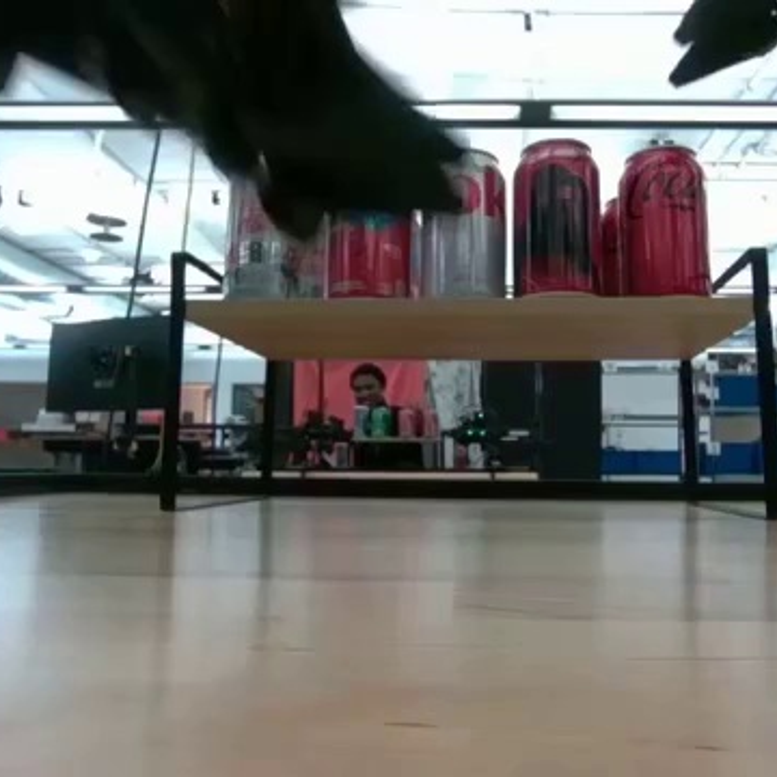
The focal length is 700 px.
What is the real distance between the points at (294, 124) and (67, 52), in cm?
10.5
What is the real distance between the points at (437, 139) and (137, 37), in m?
0.10
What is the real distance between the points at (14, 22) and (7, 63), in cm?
3.5
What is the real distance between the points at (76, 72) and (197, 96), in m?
0.10
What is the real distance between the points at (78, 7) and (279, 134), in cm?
10.0
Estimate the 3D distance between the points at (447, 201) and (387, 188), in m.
0.03
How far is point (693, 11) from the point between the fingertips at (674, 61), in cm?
5.1
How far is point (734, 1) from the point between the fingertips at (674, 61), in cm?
6.5
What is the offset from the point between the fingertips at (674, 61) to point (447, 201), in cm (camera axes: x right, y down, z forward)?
-15.9, 15.2, -19.9
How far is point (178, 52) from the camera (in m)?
0.19
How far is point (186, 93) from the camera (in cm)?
21.7
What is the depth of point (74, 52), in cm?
26.6
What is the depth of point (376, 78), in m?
0.24
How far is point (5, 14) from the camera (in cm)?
26.6
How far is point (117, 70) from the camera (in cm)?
26.1
